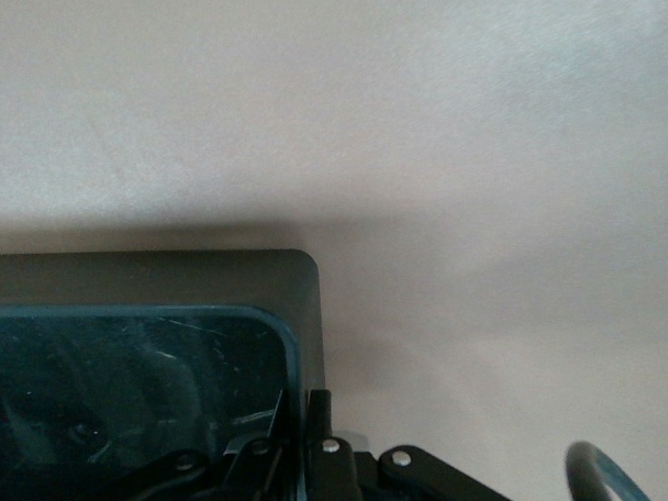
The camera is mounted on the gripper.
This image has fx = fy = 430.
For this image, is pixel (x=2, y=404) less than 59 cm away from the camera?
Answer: Yes
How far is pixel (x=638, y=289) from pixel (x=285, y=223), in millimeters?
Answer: 184 mm
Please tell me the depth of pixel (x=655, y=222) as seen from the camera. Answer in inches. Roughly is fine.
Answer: 8 in
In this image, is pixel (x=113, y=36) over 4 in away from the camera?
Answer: Yes
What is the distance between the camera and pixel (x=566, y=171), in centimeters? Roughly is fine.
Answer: 20 cm
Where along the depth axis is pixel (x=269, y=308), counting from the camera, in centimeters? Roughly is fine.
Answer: 12 cm
